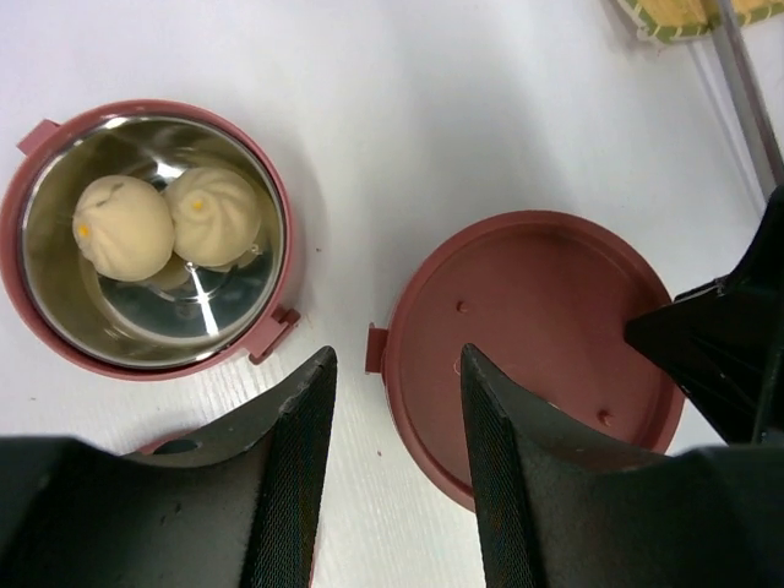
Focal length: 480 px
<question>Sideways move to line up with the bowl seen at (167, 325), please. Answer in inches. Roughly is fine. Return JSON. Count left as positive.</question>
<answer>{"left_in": 6}</answer>
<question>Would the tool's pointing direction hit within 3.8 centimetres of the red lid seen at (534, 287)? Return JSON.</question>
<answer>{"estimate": false}</answer>
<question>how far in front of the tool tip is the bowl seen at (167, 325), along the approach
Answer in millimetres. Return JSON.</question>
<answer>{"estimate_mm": 92}</answer>
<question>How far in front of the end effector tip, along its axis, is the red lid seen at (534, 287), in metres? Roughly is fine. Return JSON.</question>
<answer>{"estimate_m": 0.07}</answer>
